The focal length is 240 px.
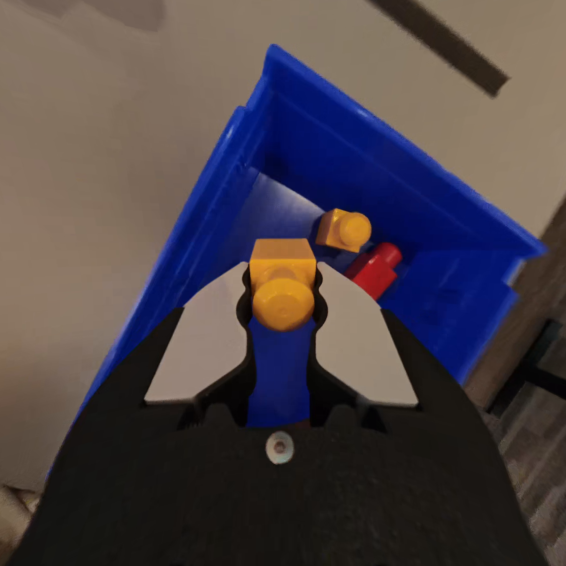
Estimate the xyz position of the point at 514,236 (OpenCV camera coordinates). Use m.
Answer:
(0.155, -0.031, 0.159)

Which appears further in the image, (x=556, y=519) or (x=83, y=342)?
(x=556, y=519)

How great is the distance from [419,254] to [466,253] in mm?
49

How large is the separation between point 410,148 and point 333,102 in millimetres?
52

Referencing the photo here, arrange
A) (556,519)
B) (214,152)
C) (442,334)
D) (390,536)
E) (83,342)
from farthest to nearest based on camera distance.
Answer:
(556,519) → (83,342) → (442,334) → (214,152) → (390,536)

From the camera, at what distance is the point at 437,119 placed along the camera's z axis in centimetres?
24.0

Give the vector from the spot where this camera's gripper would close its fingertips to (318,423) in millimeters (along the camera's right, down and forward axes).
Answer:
(39, 158, 109)

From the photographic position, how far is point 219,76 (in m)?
0.210

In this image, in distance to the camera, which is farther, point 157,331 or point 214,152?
point 214,152

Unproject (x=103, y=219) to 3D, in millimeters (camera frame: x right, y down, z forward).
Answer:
(-163, -58, 217)

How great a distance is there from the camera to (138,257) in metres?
0.226

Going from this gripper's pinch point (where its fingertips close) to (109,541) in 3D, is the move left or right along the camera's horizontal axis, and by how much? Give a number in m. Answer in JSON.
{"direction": "left", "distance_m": 0.027}

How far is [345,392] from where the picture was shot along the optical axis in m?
0.065

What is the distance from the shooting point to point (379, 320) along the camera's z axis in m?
0.088

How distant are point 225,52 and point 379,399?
0.933 feet

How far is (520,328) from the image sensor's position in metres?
1.163

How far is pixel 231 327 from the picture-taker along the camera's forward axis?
84 millimetres

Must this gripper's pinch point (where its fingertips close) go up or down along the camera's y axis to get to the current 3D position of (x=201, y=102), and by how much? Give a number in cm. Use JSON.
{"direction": "up", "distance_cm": 15.1}

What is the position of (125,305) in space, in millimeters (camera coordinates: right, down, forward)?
(-153, 22, 231)

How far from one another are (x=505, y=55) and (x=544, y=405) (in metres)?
1.786

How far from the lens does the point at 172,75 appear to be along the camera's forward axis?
20.6 centimetres

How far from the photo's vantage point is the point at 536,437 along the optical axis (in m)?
1.295

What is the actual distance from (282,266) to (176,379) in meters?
0.065

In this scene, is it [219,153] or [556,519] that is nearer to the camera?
[219,153]

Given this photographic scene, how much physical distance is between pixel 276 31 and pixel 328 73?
0.185 feet

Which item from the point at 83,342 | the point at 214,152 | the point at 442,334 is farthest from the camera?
the point at 83,342

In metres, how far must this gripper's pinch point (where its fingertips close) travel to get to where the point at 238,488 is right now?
0.111
